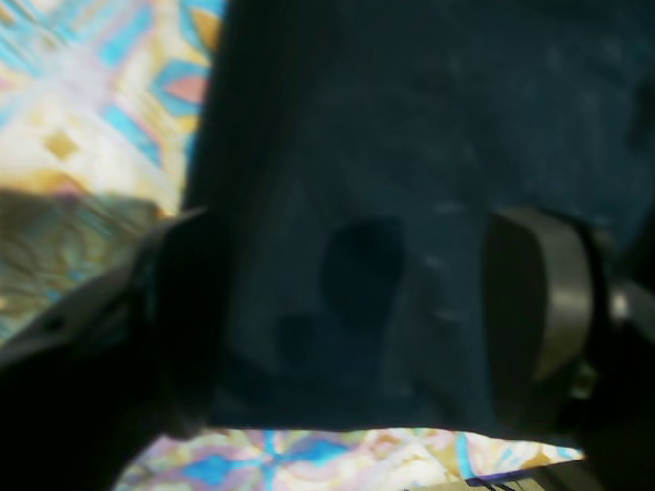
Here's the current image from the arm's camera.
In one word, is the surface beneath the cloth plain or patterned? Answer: Patterned
Find the depth of the spot at (x=347, y=416). In cm, please. A rough figure will do. Tell me briefly. Answer: About 19 cm from the camera.
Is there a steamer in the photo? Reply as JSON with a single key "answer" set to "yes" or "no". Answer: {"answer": "no"}
I want to know how far the spot at (x=365, y=276) is from the camera. In cm, please. A rough figure will do. Tell me briefly. Answer: About 17 cm from the camera.
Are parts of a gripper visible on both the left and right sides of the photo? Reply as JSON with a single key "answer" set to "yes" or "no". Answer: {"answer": "yes"}
depth check: the spot at (x=507, y=260) vs the spot at (x=388, y=403), which is farther
Tell me briefly. Answer: Probably the spot at (x=388, y=403).
